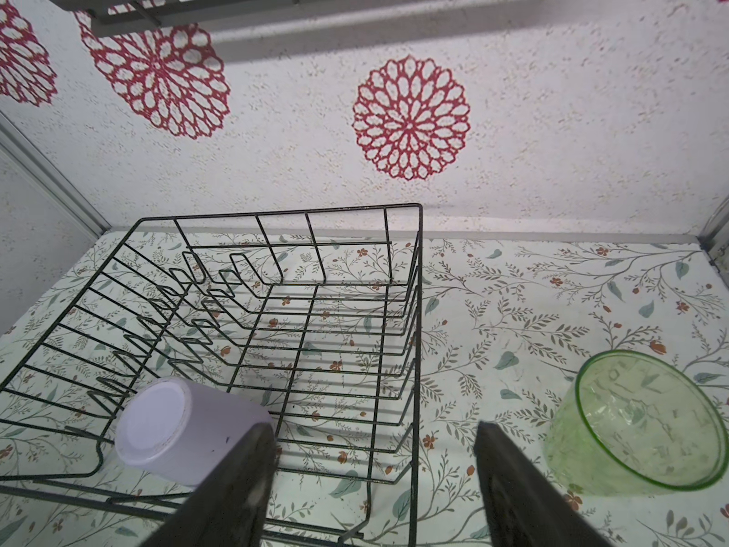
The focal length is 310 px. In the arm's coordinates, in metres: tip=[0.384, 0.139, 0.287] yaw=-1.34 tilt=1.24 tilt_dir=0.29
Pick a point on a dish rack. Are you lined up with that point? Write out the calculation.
Dish rack: pixel (271, 306)
Where the gripper would land if lowered straight down: (413, 514)
Gap right in the image ≈ -0.209 m
Gap up in the image ≈ 0.267 m
Image right, in the arm's axes = (cos(yaw), sin(yaw)) = (cos(-1.34), sin(-1.34)) = (0.229, -0.973)
Image up, in the arm's axes = (-sin(yaw), cos(yaw)) = (0.973, 0.229)
Move = gap right × image right + gap up × image up = -0.209 × (0.229, -0.973) + 0.267 × (0.973, 0.229) = (0.212, 0.264) m
New position = tip + move = (0.384, 0.139) + (0.212, 0.264) = (0.596, 0.403) m
Distance to move = √(0.212² + 0.264²) = 0.339 m
Lined up (within 0.02 m)? 0.339 ≥ 0.02, so no
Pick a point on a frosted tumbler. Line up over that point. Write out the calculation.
Frosted tumbler: pixel (183, 422)
Where the gripper would land if lowered straight down: (413, 514)
Gap right in the image ≈ -0.164 m
Gap up in the image ≈ 0.052 m
Image right, in the arm's axes = (cos(yaw), sin(yaw)) = (cos(-1.34), sin(-1.34)) = (0.229, -0.973)
Image up, in the arm's axes = (-sin(yaw), cos(yaw)) = (0.973, 0.229)
Move = gap right × image right + gap up × image up = -0.164 × (0.229, -0.973) + 0.052 × (0.973, 0.229) = (0.013, 0.171) m
New position = tip + move = (0.384, 0.139) + (0.013, 0.171) = (0.397, 0.310) m
Distance to move = √(0.013² + 0.171²) = 0.171 m
Lined up already (within 0.02 m)? 0.171 ≥ 0.02, so no
